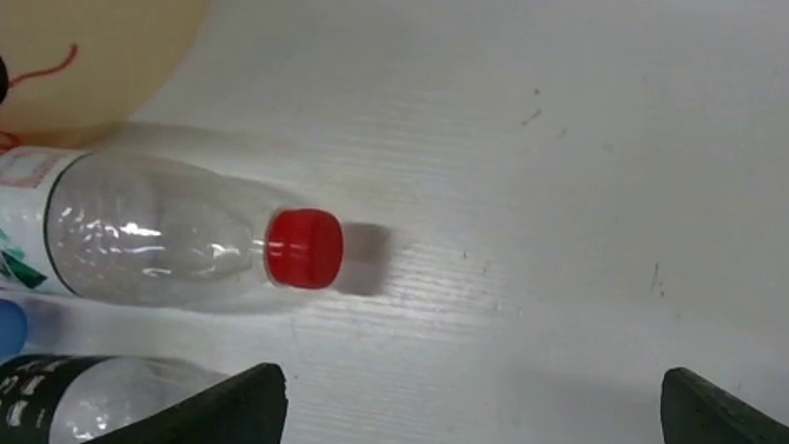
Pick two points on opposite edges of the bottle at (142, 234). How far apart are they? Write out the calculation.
Actual span ~ 6.0 cm
Opposite edges: (137, 304), (148, 158)
Span in pixels = sqrt((148 - 137)**2 + (304 - 158)**2) = 146 px
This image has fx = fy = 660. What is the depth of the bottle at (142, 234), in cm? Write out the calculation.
Distance from the camera = focal length * actual span / span in pixels = 660 * 6.0 / 146 = 27.1 cm
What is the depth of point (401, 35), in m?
0.29
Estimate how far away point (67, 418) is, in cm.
24.3
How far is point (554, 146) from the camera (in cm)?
27.7
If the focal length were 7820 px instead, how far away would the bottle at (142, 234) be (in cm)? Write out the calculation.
Distance from the camera = focal length * actual span / span in pixels = 7820 * 6.0 / 146 = 321.4 cm
